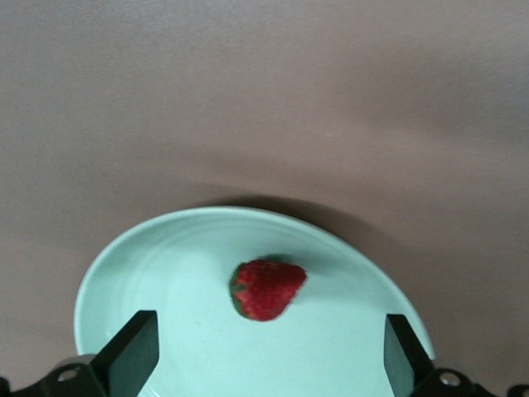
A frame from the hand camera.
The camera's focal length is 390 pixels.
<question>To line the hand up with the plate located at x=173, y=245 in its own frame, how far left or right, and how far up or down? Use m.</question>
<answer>0.056 meters left and 0.028 meters up</answer>
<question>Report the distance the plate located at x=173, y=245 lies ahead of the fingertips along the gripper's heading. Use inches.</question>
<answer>1.8 inches</answer>
